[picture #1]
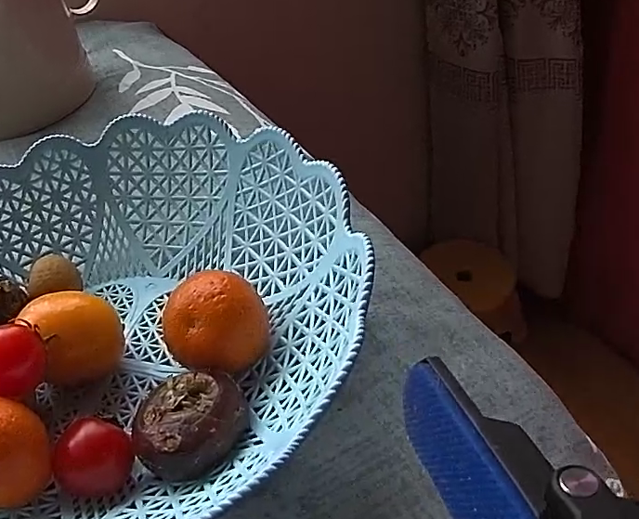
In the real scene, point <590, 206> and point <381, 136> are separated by 410 millimetres, point to point.
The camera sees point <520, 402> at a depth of 200 millimetres.
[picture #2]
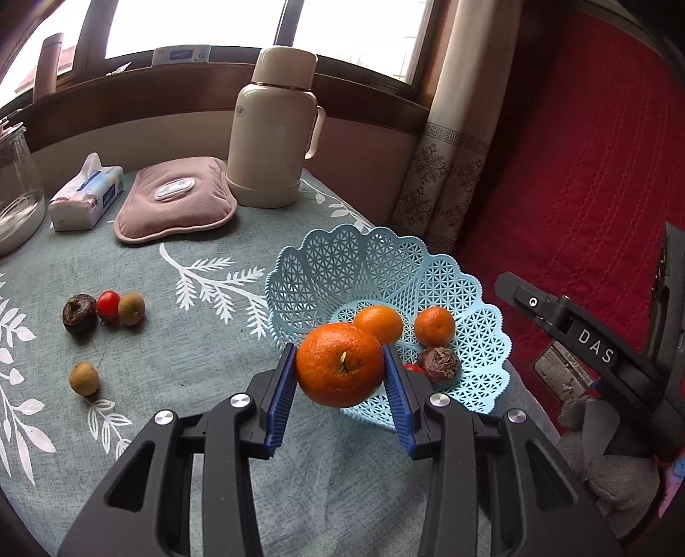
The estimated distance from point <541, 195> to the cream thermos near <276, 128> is 908 millimetres.
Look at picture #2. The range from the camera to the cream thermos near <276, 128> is 309 millimetres.
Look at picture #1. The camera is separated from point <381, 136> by 992 millimetres.
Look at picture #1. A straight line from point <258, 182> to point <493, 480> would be 184 millimetres long.
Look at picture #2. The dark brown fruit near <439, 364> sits 200 millimetres from the camera.
